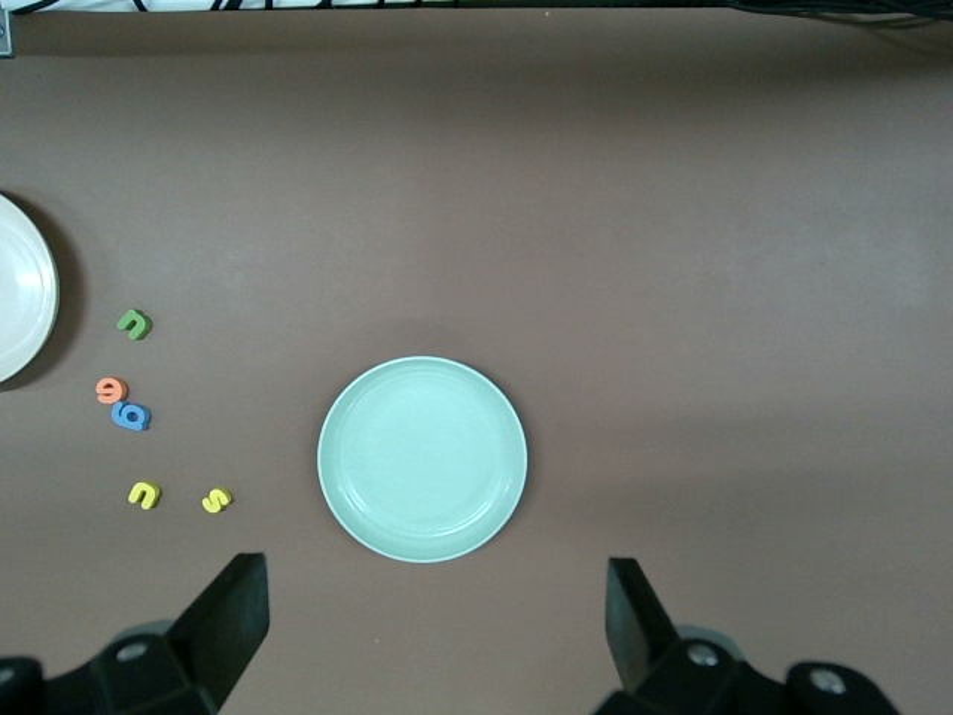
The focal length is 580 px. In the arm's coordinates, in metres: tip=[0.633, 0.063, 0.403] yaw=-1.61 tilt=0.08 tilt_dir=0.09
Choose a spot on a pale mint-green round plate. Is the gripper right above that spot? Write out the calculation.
Pale mint-green round plate: pixel (422, 446)
Where the gripper would land: (469, 407)
Error right in the picture ≈ -0.048 m
Error up in the picture ≈ -0.038 m
Picture right, in the arm's axes = (cos(yaw), sin(yaw)) = (cos(-1.61), sin(-1.61)) = (-0.039, -0.999)
Picture up, in the arm's axes = (-sin(yaw), cos(yaw)) = (0.999, -0.039)
Move = error right × picture right + error up × picture up = -0.048 × (-0.039, -0.999) + (-0.038) × (0.999, -0.039) = (-0.036, 0.049) m
Goal = tip + move = (0.633, 0.063) + (-0.036, 0.049) = (0.597, 0.112) m
Distance to move = √((-0.036)² + 0.049²) = 0.061 m
Lined up (within 0.02 m)? 0.061 ≥ 0.02, so no
